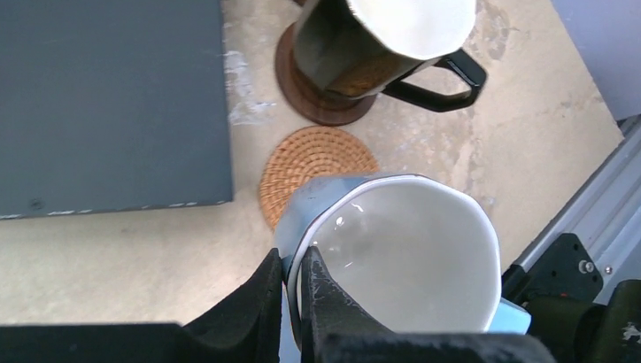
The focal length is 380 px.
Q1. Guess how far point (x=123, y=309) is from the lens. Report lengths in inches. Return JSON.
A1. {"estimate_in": 9}

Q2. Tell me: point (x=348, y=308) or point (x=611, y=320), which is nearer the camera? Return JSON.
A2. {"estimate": "point (x=348, y=308)"}

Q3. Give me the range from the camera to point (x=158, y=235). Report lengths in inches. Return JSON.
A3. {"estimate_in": 10}

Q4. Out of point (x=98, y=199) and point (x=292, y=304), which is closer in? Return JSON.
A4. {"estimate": "point (x=292, y=304)"}

